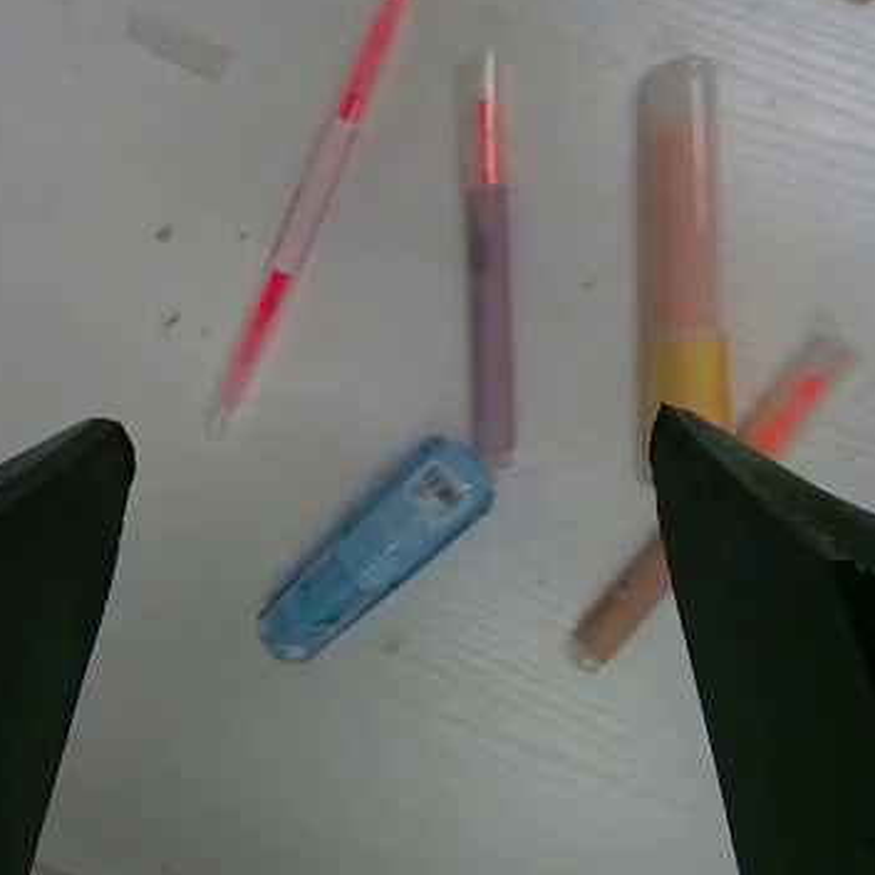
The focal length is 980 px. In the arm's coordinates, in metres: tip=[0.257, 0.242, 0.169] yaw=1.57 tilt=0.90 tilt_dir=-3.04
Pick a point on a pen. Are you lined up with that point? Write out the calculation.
Pen: at (328, 159)
Where the gripper would land if lowered straight down: (472, 384)
Error right in the image ≈ -0.041 m
Error up in the image ≈ 0.067 m
Image right, in the arm's axes = (cos(yaw), sin(yaw)) = (cos(1.57), sin(1.57)) = (0.001, 1.000)
Image up, in the arm's axes = (-sin(yaw), cos(yaw)) = (-1.000, 0.001)
Move = error right × image right + error up × image up = -0.041 × (0.001, 1.000) + 0.067 × (-1.000, 0.001) = (-0.067, -0.041) m
Goal = tip + move = (0.257, 0.242) + (-0.067, -0.041) = (0.190, 0.201) m
Length of the move = √((-0.067)² + (-0.041)²) = 0.079 m
Lined up (within 0.02 m)? 0.079 ≥ 0.02, so no
